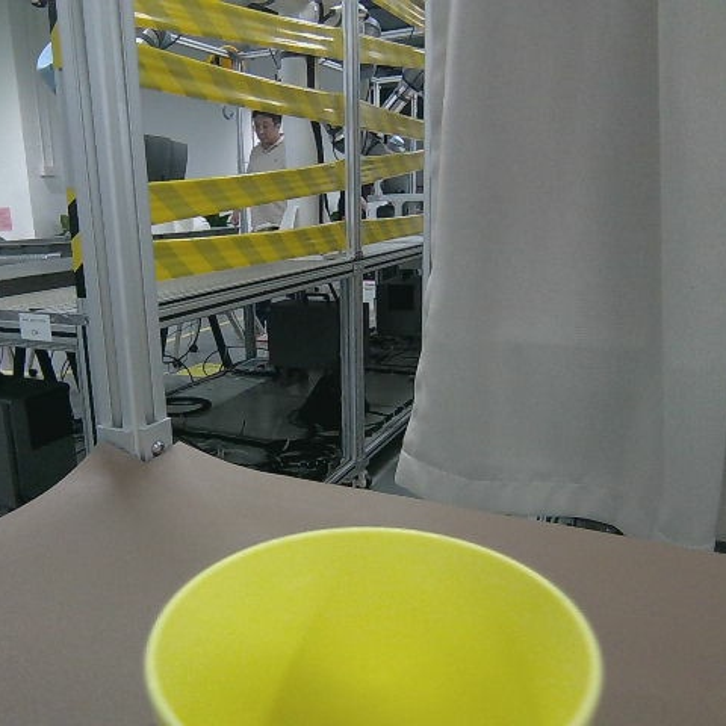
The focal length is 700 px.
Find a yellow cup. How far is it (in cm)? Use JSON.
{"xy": [357, 626], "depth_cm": 15.9}
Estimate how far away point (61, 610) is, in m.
0.299
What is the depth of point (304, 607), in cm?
15.9
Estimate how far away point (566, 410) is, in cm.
92.8
